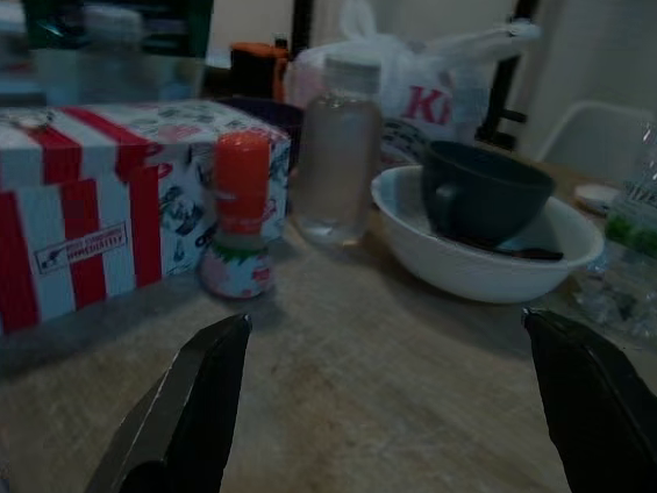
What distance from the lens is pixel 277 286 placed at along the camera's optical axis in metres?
0.347

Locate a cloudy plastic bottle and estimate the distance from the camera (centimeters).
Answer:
[337,151], 37.3 centimeters

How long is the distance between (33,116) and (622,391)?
339 mm

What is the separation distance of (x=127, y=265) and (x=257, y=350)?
10.7 centimetres

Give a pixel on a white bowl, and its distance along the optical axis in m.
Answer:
(478, 274), 0.327 m

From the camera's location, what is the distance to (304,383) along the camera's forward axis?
26.8 centimetres

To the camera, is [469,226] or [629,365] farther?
[469,226]

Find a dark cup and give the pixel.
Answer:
(484, 192)

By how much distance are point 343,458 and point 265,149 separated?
0.188 m

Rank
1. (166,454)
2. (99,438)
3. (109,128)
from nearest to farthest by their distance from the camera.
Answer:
1. (166,454)
2. (99,438)
3. (109,128)

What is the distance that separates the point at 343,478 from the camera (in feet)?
0.714

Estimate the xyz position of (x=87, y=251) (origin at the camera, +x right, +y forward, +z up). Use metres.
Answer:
(-0.147, 0.292, -0.003)

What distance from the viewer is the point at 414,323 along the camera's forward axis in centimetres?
33.0

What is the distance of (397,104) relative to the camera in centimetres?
55.5

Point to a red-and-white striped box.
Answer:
[101, 197]

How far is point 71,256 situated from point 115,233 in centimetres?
2.8

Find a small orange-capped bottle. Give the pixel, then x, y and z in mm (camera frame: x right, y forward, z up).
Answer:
[238,215], at (-58, 310, 20)

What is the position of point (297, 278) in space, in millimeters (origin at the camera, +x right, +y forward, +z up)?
(-24, 360, -24)

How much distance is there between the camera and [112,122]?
12.49 inches

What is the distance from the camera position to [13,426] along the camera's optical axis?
221 mm

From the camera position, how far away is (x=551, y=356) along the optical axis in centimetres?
9.2

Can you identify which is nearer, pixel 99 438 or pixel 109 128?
pixel 99 438
